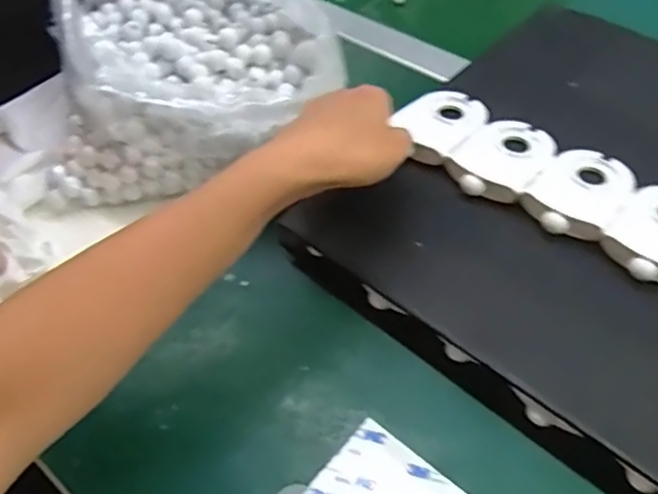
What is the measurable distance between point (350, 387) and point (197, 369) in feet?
0.326

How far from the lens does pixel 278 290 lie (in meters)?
0.450

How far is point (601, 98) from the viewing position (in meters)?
0.560

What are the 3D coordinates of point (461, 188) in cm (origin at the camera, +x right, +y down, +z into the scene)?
(9.3, -4.1, 44.5)

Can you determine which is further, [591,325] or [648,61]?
[648,61]

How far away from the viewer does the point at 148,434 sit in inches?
14.98

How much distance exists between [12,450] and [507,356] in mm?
269

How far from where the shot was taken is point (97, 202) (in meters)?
0.490

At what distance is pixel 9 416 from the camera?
292mm

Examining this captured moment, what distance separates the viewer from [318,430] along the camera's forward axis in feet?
1.246

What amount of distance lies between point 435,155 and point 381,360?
0.504 ft

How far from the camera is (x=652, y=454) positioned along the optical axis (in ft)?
1.157

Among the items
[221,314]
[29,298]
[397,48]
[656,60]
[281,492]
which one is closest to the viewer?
[29,298]

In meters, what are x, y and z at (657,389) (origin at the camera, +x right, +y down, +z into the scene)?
(0.188, 0.081, 0.363)

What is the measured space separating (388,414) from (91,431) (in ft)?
0.587

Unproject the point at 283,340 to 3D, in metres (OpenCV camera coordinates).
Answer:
(-0.031, 0.063, 0.426)

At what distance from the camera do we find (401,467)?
1.188 feet

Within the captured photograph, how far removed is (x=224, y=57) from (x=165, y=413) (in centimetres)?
27.5

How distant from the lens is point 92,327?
0.312 meters

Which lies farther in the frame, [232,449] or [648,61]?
[648,61]

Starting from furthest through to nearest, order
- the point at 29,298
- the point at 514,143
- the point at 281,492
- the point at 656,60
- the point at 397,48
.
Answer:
1. the point at 397,48
2. the point at 656,60
3. the point at 514,143
4. the point at 281,492
5. the point at 29,298

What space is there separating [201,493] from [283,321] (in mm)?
125
